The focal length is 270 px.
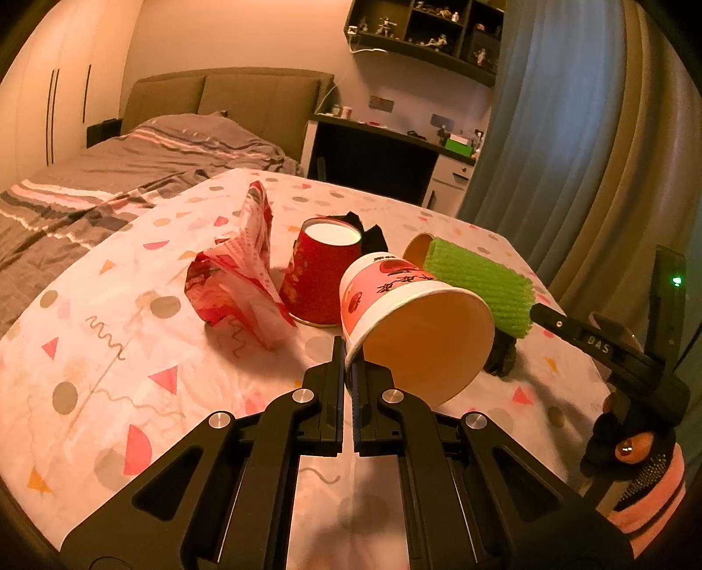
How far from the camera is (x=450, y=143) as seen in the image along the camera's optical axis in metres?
1.49

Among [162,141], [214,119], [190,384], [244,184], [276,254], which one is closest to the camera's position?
[190,384]

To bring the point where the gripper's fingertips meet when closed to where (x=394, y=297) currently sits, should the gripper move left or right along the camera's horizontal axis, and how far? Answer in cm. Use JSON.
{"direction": "right", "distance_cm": 1.8}

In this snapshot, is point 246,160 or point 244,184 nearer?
point 244,184

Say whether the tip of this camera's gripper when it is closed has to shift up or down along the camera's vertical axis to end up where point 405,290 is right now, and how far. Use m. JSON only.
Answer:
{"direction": "up", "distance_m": 0.030}

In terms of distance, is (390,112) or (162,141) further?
(390,112)

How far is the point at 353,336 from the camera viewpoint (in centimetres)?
10.4

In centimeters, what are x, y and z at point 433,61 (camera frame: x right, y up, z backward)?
(57.4, 146.9, -128.7)

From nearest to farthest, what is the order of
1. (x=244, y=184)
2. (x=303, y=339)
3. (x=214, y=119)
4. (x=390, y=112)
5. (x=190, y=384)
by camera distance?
(x=190, y=384), (x=303, y=339), (x=244, y=184), (x=214, y=119), (x=390, y=112)

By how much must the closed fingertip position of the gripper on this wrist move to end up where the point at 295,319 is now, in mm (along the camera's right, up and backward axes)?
(-49, -3, -114)

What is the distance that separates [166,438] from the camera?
0.12 metres

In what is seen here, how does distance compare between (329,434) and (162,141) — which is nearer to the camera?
(329,434)

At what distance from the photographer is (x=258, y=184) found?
9.05 inches

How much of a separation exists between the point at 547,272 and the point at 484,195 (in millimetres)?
648

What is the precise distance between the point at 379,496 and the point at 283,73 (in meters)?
2.07

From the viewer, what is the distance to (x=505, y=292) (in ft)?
0.70

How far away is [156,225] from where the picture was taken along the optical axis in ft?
1.05

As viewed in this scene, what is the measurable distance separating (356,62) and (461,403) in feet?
6.62

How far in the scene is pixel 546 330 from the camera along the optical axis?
32.7 cm

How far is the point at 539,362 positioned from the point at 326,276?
285 mm

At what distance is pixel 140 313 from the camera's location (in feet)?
0.64

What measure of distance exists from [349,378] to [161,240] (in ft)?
1.09

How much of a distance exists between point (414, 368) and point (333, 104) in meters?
1.94

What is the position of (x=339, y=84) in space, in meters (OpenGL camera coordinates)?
(-0.060, 1.364, -1.514)

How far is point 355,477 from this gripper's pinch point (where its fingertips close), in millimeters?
92

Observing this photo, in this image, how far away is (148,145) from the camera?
1112 millimetres

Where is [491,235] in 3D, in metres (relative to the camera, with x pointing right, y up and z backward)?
(0.383, 0.119, -0.641)
